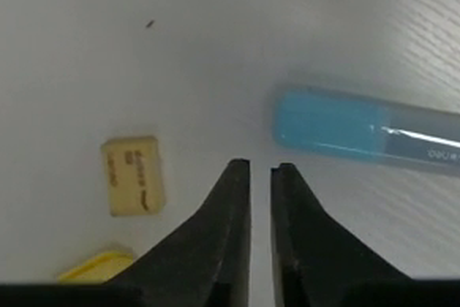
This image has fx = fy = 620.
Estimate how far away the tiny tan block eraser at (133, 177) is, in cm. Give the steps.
Physical size ~ 3.3 cm
Edge pixels: (128, 138), (138, 213)
Size in pixels = sqrt((138 - 128)**2 + (213 - 138)**2) = 76 px
Depth = focal length * physical size / size in pixels = 620 * 3.3 / 76 = 26.9 cm
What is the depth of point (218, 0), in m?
0.26
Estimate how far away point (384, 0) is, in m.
0.25
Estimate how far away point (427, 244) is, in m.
0.26
